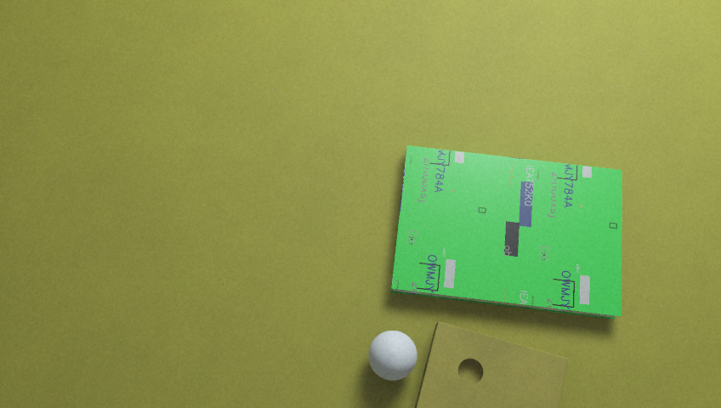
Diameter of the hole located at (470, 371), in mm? 22
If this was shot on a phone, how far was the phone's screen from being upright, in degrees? 72
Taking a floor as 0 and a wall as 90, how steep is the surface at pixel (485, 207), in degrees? 0
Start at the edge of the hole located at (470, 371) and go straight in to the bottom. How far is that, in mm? 10
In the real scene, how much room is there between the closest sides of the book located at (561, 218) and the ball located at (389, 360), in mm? 38
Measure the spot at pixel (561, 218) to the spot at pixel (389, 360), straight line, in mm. 213
